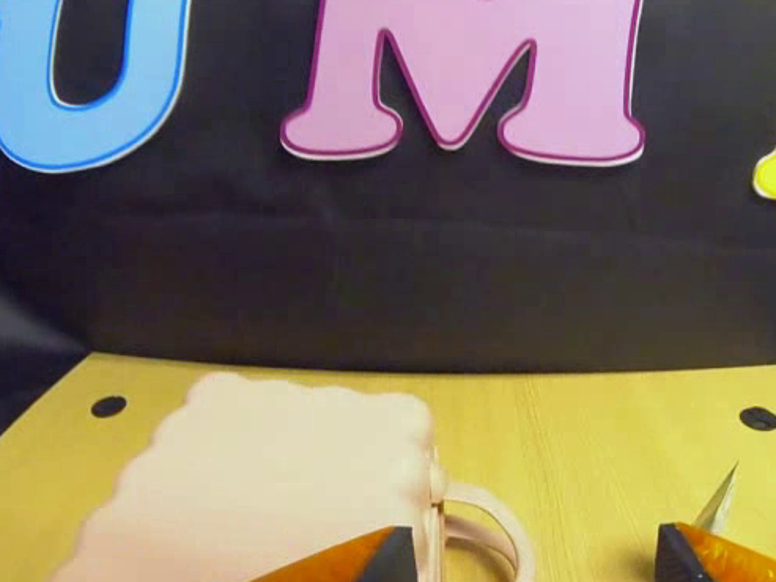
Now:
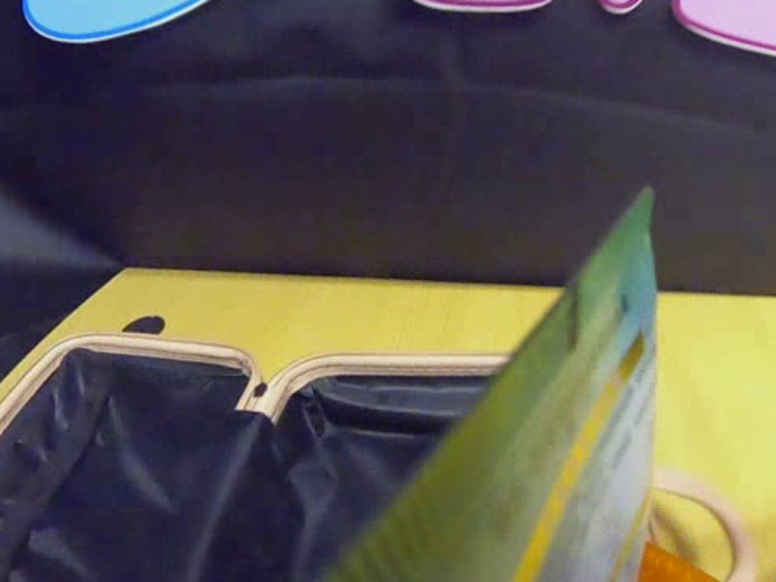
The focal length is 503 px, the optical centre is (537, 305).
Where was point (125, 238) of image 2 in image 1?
[90, 327]
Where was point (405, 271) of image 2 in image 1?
[316, 363]
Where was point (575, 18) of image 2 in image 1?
[417, 155]
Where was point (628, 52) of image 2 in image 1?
[466, 179]
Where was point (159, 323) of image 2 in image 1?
[121, 402]
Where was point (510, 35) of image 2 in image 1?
[367, 175]
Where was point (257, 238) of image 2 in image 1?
[197, 335]
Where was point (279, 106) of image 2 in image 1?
[201, 234]
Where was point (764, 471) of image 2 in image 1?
[600, 529]
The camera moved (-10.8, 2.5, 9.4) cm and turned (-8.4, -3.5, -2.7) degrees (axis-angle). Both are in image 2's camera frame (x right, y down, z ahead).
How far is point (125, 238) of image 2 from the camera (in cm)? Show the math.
In image 1: (90, 327)
Lens distortion: too large to triangulate
Depth by eye ≈ 45.8 cm
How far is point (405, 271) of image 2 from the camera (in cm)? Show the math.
In image 1: (316, 363)
Lens distortion: too large to triangulate
Depth by eye ≈ 53.3 cm
